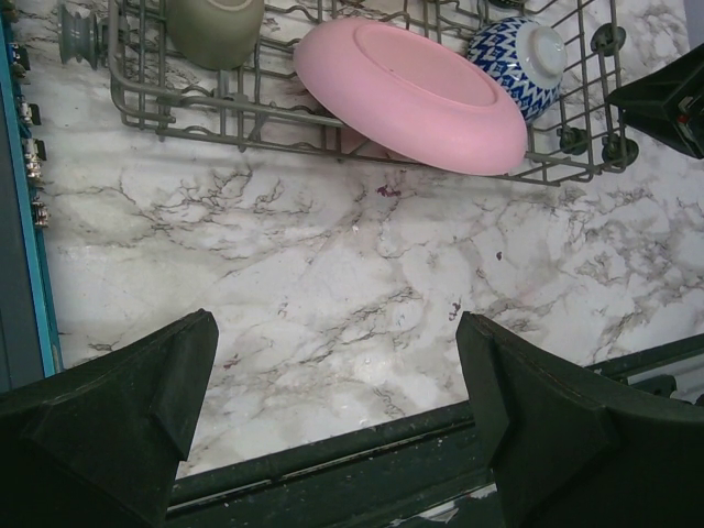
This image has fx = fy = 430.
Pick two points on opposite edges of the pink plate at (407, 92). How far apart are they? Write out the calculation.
Physical size ≈ 18.0 cm
Opposite edges: (301, 40), (523, 151)
Apparent size = √((523 - 301)² + (151 - 40)²) = 248 px
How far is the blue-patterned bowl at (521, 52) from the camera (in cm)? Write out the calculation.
Physical size ≈ 9.9 cm
Opposite edges: (493, 25), (558, 95)
Apparent size = √((558 - 493)² + (95 - 25)²) = 96 px
Depth = focal length × physical size / apparent size = 430 × 9.9 / 96 = 44.3 cm
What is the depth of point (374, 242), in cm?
39.3
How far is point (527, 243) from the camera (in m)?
0.48
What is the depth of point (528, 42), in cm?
41.7
